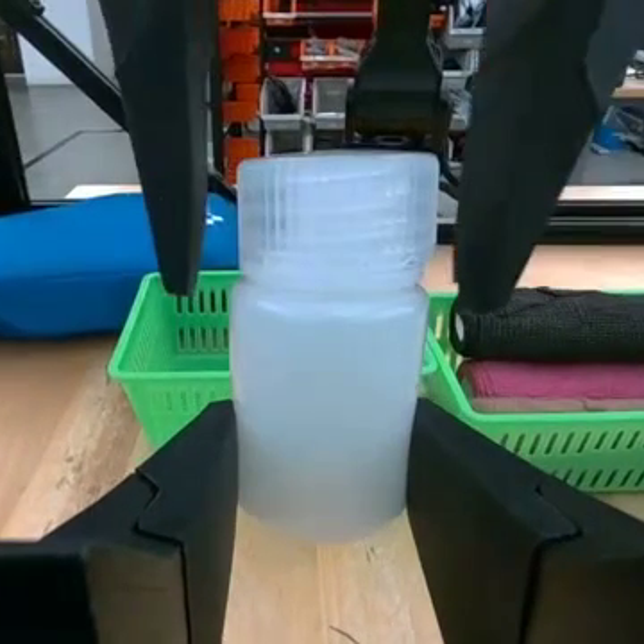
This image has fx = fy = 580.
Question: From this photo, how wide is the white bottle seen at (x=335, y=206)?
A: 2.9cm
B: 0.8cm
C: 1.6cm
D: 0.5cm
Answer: A: 2.9cm

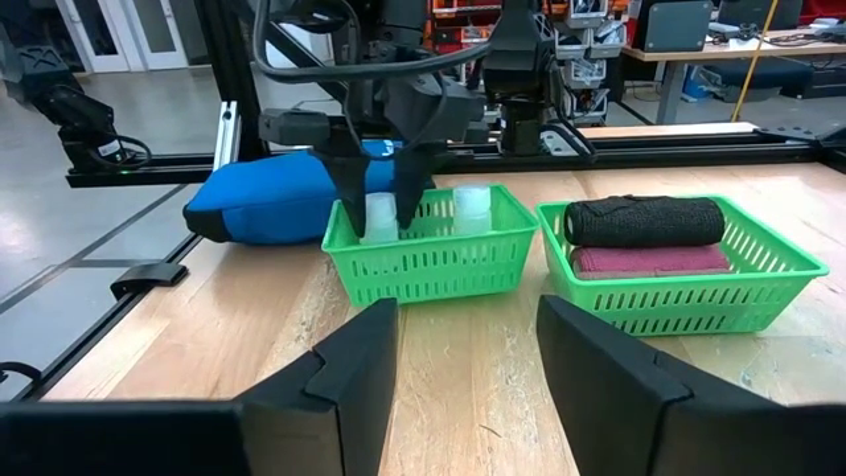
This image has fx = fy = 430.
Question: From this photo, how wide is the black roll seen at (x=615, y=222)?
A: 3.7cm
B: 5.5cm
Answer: A: 3.7cm

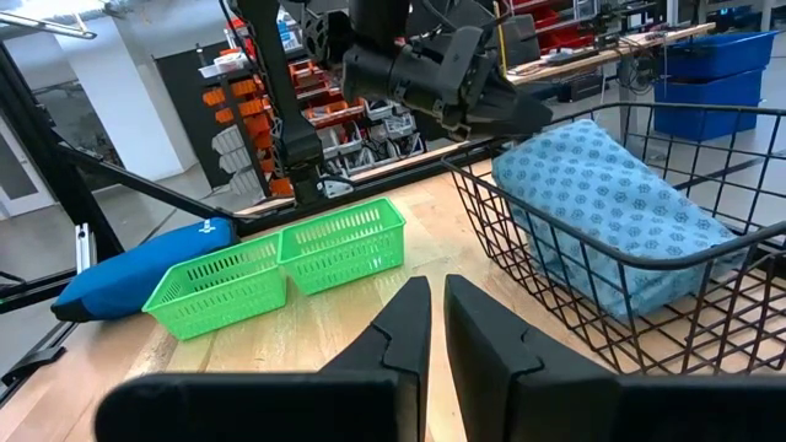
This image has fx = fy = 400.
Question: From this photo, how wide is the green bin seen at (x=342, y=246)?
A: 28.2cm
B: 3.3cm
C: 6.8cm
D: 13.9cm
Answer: D: 13.9cm

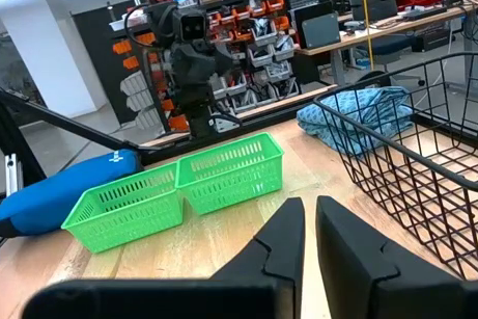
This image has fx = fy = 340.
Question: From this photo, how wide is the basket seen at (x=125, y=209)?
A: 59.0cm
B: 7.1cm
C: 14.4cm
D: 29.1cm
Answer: C: 14.4cm

